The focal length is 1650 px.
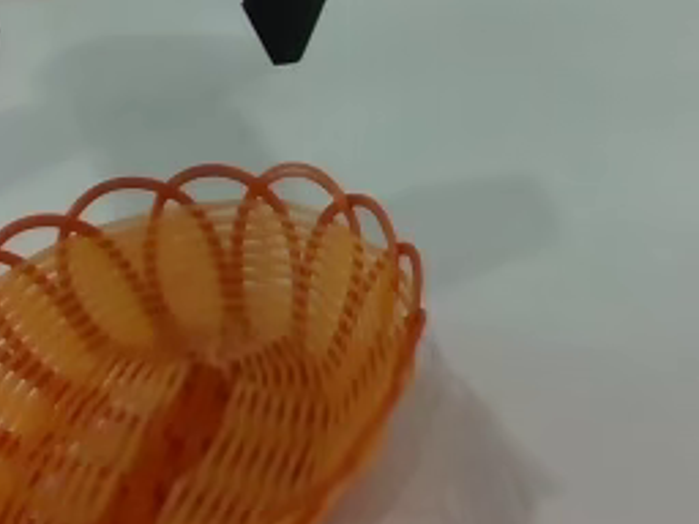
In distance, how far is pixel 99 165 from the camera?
611 mm

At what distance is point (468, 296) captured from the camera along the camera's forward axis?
0.532m

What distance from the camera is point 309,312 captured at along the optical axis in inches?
18.74

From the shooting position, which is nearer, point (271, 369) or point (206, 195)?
point (271, 369)

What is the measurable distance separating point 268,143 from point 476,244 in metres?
0.103

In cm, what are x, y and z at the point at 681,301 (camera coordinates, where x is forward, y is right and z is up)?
(52.6, 10.5, -1.2)

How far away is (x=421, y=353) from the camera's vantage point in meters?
0.509

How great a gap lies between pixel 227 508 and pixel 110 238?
3.64 inches

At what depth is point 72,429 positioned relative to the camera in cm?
46.0

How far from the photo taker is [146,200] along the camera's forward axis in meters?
0.585

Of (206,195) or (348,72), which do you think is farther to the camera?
(348,72)

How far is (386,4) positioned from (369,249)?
271 mm

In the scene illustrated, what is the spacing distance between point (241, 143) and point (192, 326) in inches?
5.88

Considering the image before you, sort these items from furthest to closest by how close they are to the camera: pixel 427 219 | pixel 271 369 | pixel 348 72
1. pixel 348 72
2. pixel 427 219
3. pixel 271 369

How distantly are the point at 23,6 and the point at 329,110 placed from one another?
176 millimetres

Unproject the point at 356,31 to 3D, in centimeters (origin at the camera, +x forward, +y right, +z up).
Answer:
(69.7, 0.3, 9.8)

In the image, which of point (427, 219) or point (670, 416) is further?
point (427, 219)

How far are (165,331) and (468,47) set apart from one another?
0.245 m

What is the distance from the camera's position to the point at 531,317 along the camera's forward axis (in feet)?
1.709

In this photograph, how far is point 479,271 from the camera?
544 mm

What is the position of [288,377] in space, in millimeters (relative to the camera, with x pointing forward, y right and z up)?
(466, -17, -32)

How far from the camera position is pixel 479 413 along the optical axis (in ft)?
1.589

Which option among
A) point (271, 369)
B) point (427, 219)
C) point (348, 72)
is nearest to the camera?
point (271, 369)
